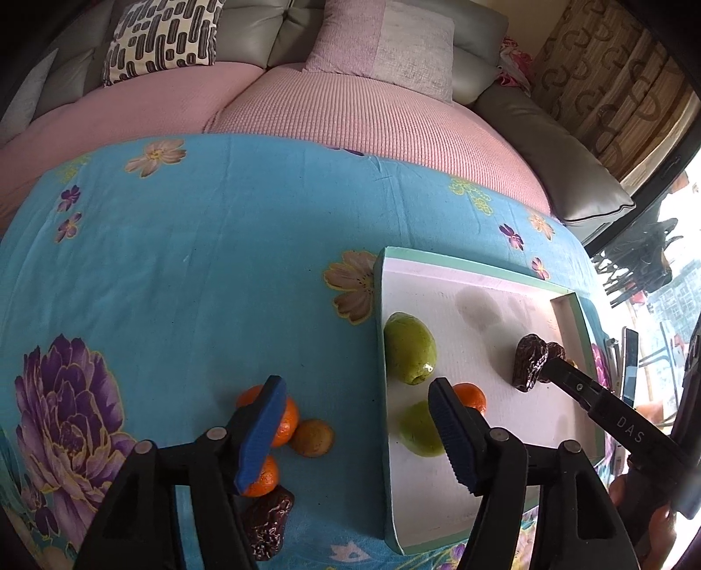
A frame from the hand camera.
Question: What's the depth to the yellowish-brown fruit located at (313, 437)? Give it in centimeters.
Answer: 14.6 centimetres

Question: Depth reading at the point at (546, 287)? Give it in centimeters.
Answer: 26.7 centimetres

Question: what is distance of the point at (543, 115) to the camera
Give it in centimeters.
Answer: 53.5 centimetres

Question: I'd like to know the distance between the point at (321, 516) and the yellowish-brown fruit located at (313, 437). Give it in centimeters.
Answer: 6.1 centimetres

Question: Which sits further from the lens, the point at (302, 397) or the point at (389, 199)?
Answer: the point at (389, 199)

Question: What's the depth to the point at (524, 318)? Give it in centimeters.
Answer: 26.3 centimetres

